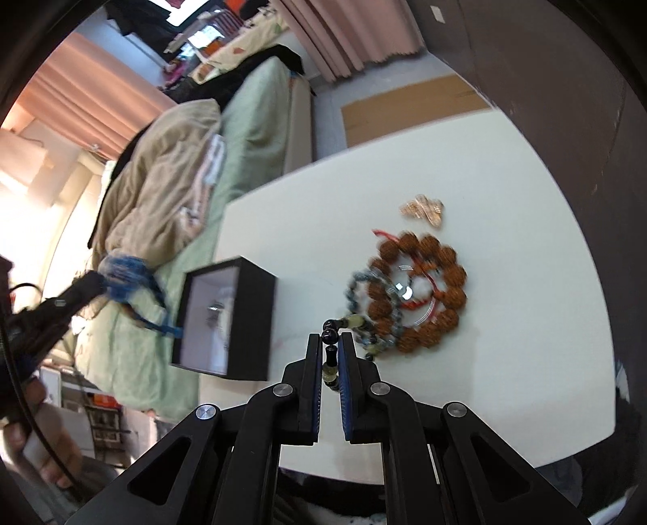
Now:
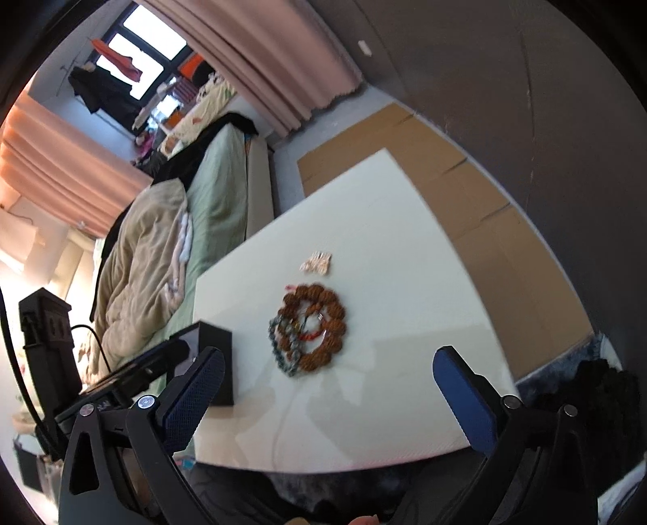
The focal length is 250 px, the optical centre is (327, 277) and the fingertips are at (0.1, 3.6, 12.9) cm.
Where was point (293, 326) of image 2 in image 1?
[393, 287]
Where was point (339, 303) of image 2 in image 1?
[460, 267]
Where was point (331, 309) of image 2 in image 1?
[454, 272]
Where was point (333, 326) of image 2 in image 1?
[457, 297]
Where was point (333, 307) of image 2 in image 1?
[456, 270]
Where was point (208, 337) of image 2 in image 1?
[247, 282]
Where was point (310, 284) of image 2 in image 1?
[420, 234]
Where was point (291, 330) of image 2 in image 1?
[394, 292]
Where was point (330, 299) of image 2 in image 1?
[450, 258]
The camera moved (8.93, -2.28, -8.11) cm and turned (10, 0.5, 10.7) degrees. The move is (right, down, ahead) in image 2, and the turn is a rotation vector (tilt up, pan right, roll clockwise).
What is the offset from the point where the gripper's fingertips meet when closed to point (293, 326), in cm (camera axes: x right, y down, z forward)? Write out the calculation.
Same point in image 1: (393, 287)
Lens distortion: small
Without the rotation = (393, 287) rotated by (-10, -0.5, -10.7) degrees = (397, 319)
Shift in x = 397 - 293 = 104 px
Pixels from centre = 397 - 327 = 70 px
Depth = (focal length * move right - pixels from centre * move ahead) / shift = (250 * 8.93 - 70 * (-8.11)) / 104 = (2232.5 - (-567.7)) / 104 = 2800.2 / 104 = 26.9 cm
Right of the camera = (x - centre x) * depth / focal length = (293 - 327) * 26.9 / 250 = -3.7 cm
Down from the camera = (y - centre y) * depth / focal length = (326 - 277) * 26.9 / 250 = 5.3 cm
From the fingertips = (right, down, depth) - fingertips = (-3.7, 5.3, 26.9) - (0.1, 3.6, 12.9) = (-3.8, 1.7, 14.0) cm
Would closing now pinch that exact spot? no
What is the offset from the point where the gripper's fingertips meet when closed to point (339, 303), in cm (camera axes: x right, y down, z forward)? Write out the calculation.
Same point in image 1: (460, 267)
Lens distortion: too large to triangulate
Depth by eye ≈ 25.4 cm
Right of the camera = (x - centre x) * depth / focal length = (339 - 327) * 25.4 / 250 = 1.2 cm
Down from the camera = (y - centre y) * depth / focal length = (303 - 277) * 25.4 / 250 = 2.6 cm
From the fingertips = (right, down, depth) - fingertips = (1.2, 2.6, 25.4) - (0.1, 3.6, 12.9) = (1.1, -1.0, 12.5) cm
Would closing now pinch that exact spot? no
